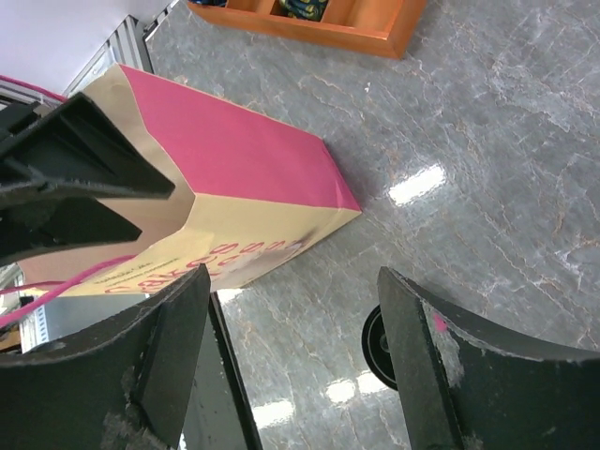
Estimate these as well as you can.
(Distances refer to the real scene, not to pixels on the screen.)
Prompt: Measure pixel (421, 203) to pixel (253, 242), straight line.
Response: 191 millimeters

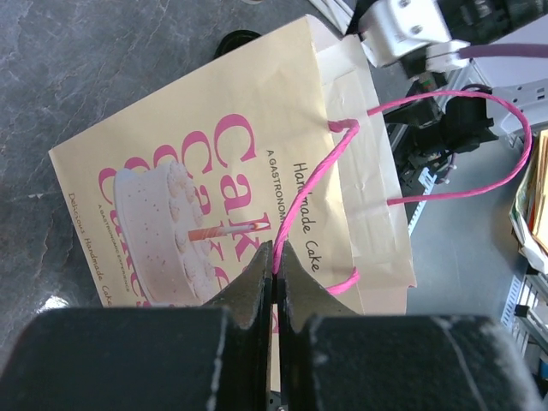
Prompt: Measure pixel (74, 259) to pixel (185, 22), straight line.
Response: 324 millimeters

